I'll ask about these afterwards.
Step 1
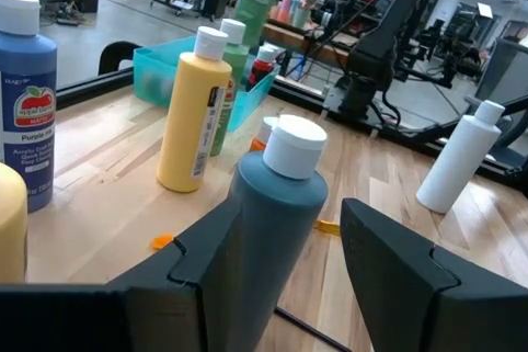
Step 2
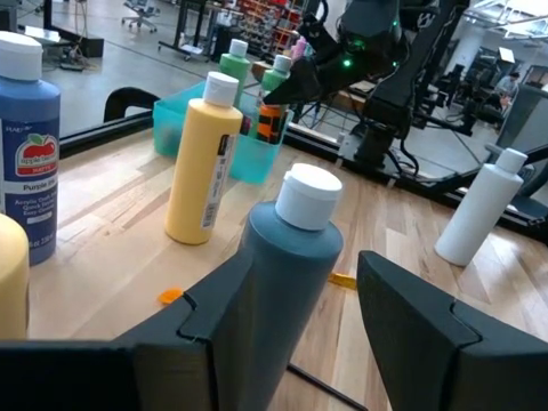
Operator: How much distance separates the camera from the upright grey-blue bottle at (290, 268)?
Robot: 17cm
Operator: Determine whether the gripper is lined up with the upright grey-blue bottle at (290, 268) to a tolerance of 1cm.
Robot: No
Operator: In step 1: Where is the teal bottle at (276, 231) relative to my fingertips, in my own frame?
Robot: 0cm left, 4cm down, 5cm forward
